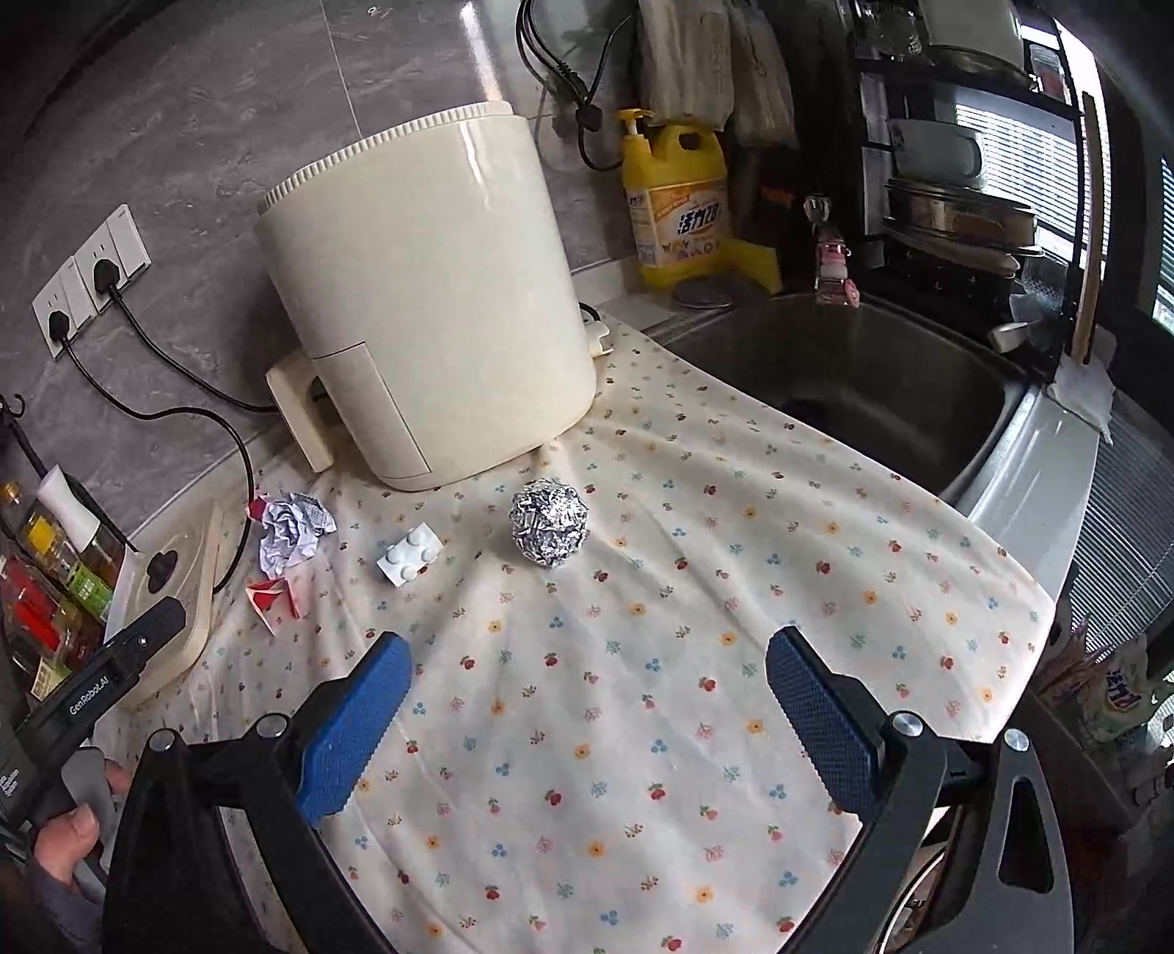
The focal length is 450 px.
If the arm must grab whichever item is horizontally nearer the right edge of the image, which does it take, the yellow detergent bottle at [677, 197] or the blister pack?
the yellow detergent bottle
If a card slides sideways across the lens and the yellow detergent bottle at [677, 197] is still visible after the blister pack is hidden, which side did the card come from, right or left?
left
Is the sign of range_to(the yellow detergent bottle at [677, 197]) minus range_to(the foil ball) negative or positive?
positive
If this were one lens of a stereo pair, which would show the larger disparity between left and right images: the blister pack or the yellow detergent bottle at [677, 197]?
the blister pack
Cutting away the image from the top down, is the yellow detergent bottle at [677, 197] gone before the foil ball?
yes
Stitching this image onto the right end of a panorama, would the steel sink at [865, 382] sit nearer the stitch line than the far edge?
no
